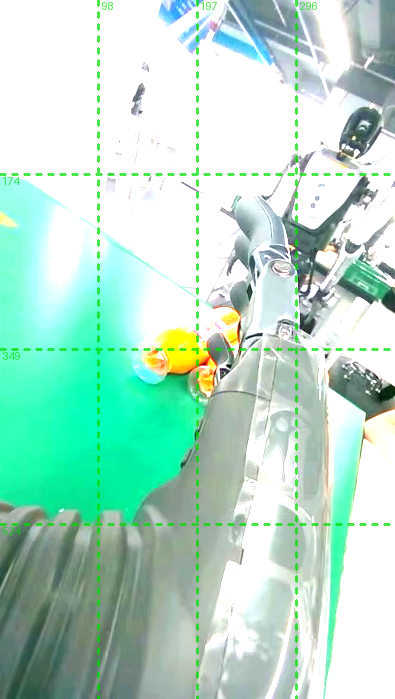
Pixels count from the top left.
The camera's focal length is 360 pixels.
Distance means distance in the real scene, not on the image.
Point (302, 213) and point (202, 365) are 144.7 cm apart.
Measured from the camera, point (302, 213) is 174.9 cm away.
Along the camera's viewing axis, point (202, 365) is 58.5 cm out.
